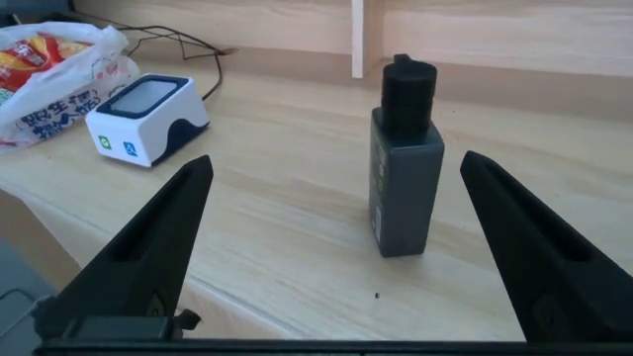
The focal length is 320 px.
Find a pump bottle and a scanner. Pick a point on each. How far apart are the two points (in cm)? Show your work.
Pump bottle: pixel (405, 162), depth ≈ 19.9 cm
Scanner: pixel (148, 117), depth ≈ 36.7 cm
Difference across the image ≈ 25.3 cm
Depth difference = 36.7 − 19.9 = 16.8 cm
Total distance = √(difference across the image² + depth difference²) = √(25.3² + 16.8²) = 30.4 cm
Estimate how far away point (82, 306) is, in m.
0.064
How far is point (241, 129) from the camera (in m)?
0.443
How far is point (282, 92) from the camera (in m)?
0.516
